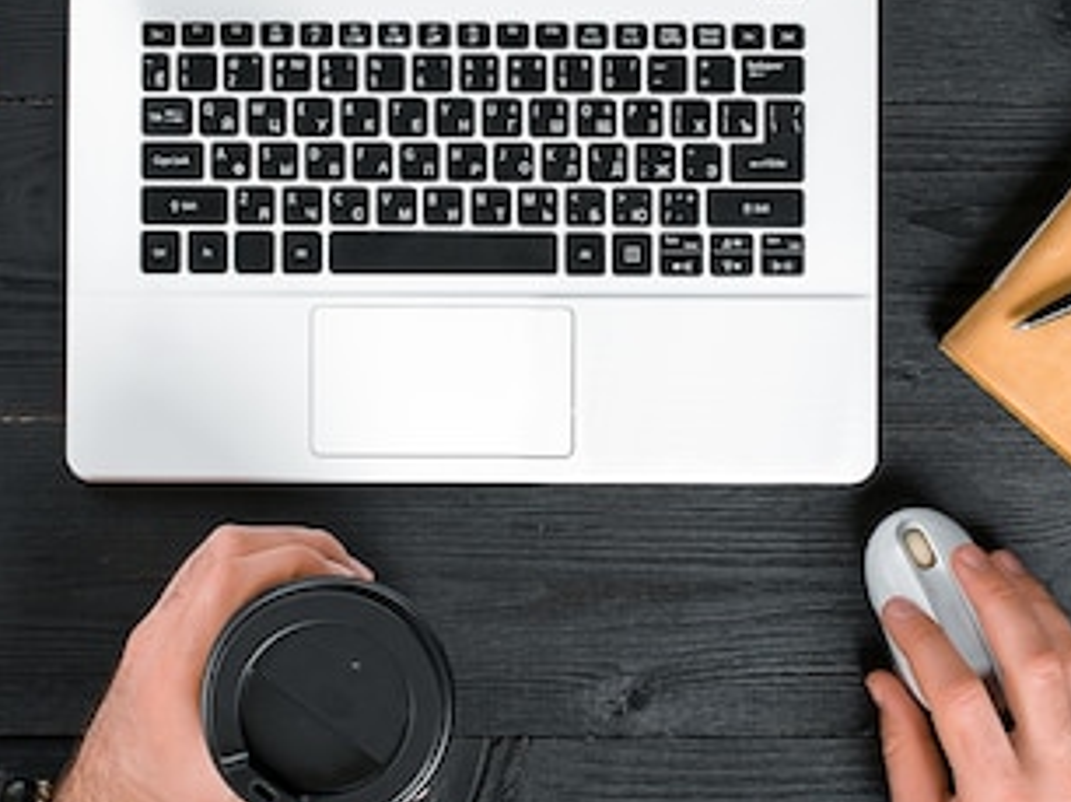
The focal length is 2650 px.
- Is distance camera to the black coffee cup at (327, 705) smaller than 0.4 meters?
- no
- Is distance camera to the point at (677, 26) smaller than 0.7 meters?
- no
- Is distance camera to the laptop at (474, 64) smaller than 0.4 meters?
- no
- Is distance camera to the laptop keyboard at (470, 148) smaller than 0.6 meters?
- no
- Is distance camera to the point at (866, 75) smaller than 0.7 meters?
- no
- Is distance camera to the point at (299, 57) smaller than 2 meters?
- yes
